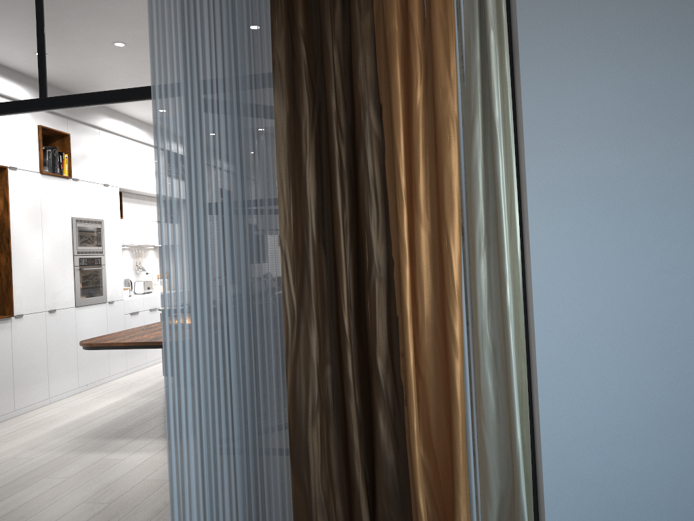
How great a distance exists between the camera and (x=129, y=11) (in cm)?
263

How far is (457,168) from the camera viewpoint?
2.04 meters

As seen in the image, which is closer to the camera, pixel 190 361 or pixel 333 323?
pixel 333 323

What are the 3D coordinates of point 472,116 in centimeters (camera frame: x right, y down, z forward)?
(43, -44, 206)

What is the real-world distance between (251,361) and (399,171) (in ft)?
2.94

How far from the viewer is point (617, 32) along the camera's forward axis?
2.05 metres

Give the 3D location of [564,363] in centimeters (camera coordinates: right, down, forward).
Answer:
(75, 41, 207)

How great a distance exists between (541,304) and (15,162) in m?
5.57

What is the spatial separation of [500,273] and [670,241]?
580mm

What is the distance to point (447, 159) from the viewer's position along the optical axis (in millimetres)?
2033

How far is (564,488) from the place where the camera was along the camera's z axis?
207 cm

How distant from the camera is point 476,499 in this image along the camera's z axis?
207 cm

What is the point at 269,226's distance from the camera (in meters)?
2.22

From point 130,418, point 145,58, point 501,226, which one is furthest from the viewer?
point 130,418

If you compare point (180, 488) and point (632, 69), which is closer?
point (632, 69)

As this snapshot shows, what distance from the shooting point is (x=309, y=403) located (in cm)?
203

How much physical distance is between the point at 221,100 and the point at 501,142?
3.42 feet

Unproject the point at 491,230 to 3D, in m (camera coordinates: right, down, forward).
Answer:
(0.49, -0.05, 2.05)

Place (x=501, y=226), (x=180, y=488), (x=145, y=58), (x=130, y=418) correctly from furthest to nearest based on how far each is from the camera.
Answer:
(x=130, y=418), (x=145, y=58), (x=180, y=488), (x=501, y=226)

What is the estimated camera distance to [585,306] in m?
2.06

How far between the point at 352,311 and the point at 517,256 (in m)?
0.60

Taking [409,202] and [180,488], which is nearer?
[409,202]

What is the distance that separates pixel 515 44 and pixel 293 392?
58.4 inches
